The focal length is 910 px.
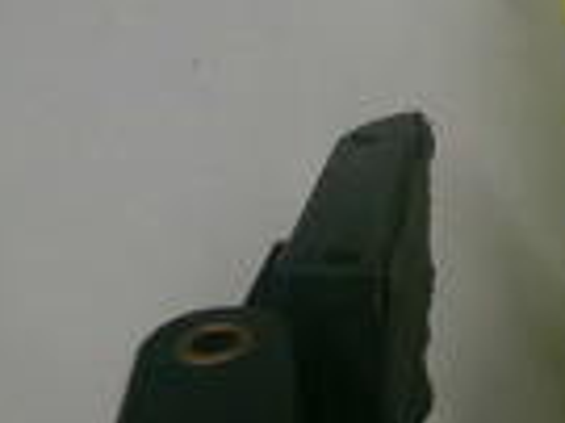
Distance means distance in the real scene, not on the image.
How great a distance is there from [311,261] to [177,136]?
7.6 cm

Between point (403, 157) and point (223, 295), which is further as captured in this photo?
point (223, 295)

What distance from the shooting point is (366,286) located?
70mm

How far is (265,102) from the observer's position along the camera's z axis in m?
0.145

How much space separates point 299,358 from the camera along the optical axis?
0.070 metres

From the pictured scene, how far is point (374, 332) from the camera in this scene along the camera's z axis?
6.9 centimetres

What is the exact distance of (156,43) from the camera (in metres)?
0.154

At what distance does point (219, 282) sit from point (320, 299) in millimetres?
63

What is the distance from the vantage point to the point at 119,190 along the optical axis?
14.2 cm

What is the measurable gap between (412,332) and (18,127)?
0.294 ft

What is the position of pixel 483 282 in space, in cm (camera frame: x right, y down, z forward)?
(2.8, 1.0, 12.4)

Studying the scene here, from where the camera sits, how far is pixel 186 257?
0.135m

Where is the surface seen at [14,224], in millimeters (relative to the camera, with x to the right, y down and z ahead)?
(-37, 1, 143)

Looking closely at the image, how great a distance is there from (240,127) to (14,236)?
34 millimetres

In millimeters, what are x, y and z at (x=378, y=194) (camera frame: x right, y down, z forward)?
(9, -1, 81)

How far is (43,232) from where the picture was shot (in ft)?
0.464

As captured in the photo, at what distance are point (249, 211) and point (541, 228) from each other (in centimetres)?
4.2

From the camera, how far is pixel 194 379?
65 mm

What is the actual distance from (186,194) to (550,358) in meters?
0.058
